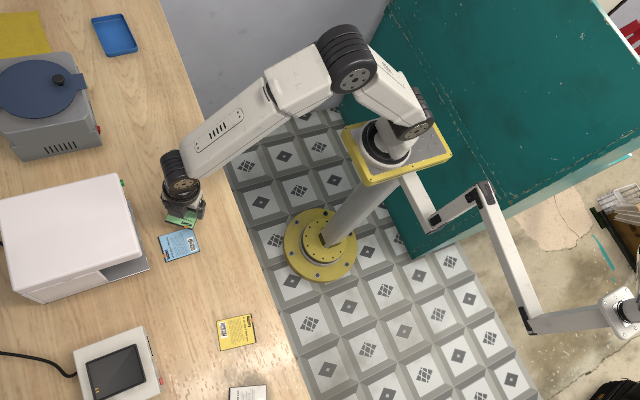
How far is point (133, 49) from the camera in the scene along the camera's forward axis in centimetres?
103.8

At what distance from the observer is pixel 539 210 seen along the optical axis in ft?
7.839

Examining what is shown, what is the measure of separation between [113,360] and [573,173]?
4.161 feet

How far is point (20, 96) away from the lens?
80.2 centimetres

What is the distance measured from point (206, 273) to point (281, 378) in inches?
10.79

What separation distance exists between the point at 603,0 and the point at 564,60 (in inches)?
74.94

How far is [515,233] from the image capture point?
2279 mm

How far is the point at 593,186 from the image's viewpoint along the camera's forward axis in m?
2.581

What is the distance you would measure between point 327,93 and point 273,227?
1384 millimetres

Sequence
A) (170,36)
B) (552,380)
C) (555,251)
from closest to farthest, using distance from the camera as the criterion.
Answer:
(170,36) < (552,380) < (555,251)

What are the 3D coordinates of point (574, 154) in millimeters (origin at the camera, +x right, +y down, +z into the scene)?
(714, -128, 1130)

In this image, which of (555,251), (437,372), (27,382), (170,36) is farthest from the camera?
(555,251)

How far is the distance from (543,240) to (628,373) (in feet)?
2.570

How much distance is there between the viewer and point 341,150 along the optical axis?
2196mm

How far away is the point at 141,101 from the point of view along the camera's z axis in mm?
1003

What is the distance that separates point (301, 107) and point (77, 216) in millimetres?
458

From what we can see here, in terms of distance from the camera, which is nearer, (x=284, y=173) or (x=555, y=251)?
(x=284, y=173)

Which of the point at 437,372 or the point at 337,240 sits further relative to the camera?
the point at 437,372

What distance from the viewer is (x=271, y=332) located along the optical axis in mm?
872

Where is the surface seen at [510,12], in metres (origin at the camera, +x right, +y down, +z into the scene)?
(0.558, -0.550, 1.181)

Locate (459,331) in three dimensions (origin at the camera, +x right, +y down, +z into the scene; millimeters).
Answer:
(681, 642, 1965)

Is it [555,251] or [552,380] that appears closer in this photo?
[552,380]

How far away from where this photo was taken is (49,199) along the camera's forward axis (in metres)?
0.723
